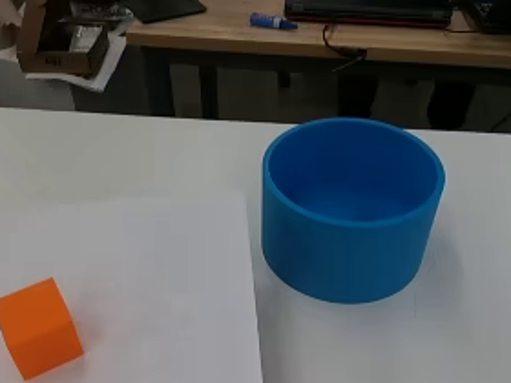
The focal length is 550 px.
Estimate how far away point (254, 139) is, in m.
0.718
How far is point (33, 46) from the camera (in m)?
1.479
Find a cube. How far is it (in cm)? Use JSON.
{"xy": [37, 327], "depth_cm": 34.4}
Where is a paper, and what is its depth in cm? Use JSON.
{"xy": [165, 301], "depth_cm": 40.5}
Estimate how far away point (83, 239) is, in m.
0.455
